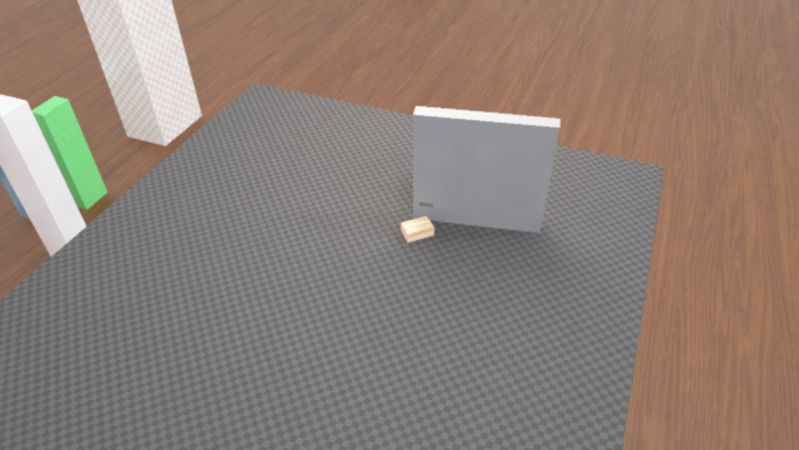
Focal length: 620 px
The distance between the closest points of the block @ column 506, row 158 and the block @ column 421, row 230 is 0.010 m.
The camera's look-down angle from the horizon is 42°.
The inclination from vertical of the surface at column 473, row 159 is 0°.
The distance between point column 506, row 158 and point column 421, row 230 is 0.173 m.
